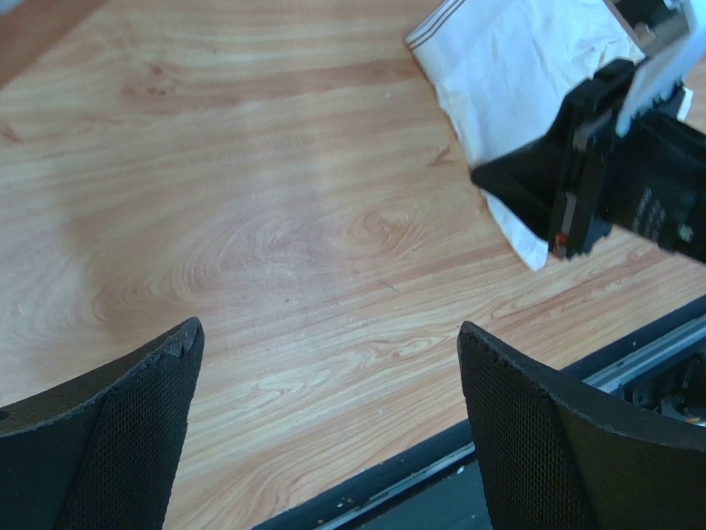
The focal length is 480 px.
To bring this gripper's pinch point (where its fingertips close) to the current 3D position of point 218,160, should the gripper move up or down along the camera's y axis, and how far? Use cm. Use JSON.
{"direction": "up", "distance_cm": 8.0}

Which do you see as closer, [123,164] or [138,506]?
[138,506]

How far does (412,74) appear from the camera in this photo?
12.91 inches

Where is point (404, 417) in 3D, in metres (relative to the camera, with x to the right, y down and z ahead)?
(0.037, 0.112, 0.353)

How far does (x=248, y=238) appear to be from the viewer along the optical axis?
11.13 inches

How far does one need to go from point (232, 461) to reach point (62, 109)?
0.220 metres

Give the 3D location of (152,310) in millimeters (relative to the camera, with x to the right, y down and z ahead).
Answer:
(-112, 25, 260)

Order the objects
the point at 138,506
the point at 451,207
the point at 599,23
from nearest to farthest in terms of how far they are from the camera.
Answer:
1. the point at 138,506
2. the point at 451,207
3. the point at 599,23

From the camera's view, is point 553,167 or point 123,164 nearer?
point 123,164

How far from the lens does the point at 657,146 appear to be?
0.239m

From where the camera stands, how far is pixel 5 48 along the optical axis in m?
0.185

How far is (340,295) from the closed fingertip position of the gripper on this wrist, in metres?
0.168

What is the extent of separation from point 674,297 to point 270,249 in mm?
445

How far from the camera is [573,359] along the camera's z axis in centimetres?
43.9

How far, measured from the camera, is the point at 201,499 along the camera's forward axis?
283 mm

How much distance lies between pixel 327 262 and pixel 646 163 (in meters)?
0.182

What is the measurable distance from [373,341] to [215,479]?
5.27 inches

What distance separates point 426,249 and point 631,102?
15.6 centimetres

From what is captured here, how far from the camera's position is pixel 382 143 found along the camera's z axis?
32.1 cm

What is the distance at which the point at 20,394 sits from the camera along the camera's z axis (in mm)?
232

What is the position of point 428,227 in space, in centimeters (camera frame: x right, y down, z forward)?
(5.4, -2.7, 34.7)

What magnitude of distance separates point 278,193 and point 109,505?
0.727 ft

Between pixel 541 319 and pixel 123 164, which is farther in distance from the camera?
pixel 541 319

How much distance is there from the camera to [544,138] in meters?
0.279

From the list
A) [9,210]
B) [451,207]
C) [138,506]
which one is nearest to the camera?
[138,506]

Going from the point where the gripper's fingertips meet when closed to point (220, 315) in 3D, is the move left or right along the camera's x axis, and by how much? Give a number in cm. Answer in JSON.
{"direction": "left", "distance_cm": 7.1}

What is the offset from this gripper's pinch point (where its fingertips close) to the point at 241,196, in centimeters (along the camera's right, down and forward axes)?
(-5.8, -6.0, 13.0)
